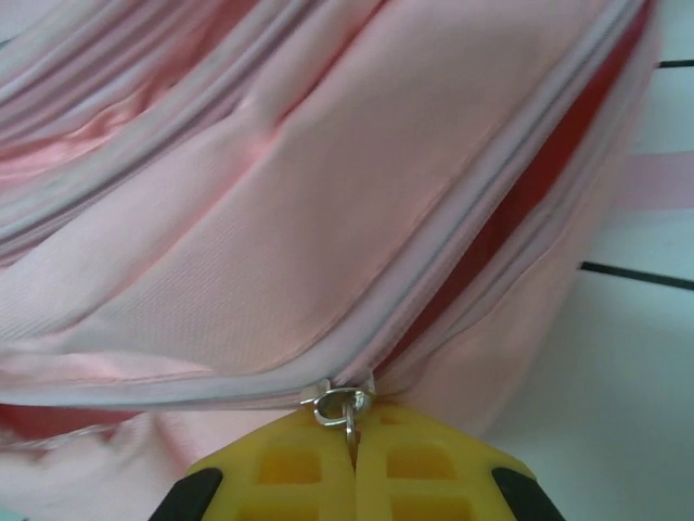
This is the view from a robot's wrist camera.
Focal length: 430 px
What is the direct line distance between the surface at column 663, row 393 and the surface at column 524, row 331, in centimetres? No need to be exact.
Approximately 5 cm.
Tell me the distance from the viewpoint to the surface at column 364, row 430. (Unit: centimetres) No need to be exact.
Approximately 7 cm.
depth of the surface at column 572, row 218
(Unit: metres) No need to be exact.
Approximately 0.16 m.
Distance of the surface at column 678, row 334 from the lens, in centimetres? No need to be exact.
Approximately 14 cm.
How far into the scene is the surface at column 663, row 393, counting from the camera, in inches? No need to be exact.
Approximately 5 in.
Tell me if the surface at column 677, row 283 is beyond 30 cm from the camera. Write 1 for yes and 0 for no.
0
